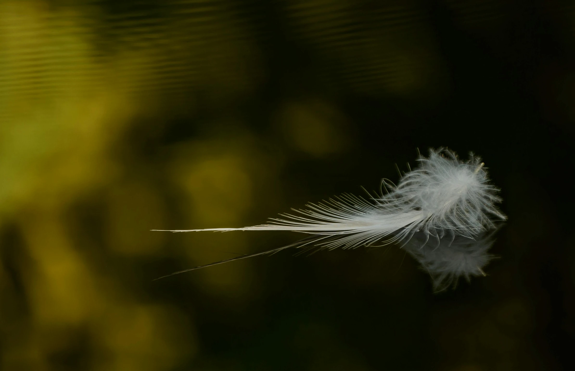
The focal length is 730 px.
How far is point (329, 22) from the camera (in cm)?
13.9
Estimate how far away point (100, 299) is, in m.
0.129
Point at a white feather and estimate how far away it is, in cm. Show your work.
Position in the image: (401, 210)
Edges: (173, 231), (498, 190)
Size in pixels = sqrt((498 - 173)**2 + (231 - 190)**2) = 328 px
Physical size ~ 5.8 cm
Depth = focal length * physical size / size in pixels = 730 * 5.8 / 328 = 12.9 cm
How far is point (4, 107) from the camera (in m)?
0.140
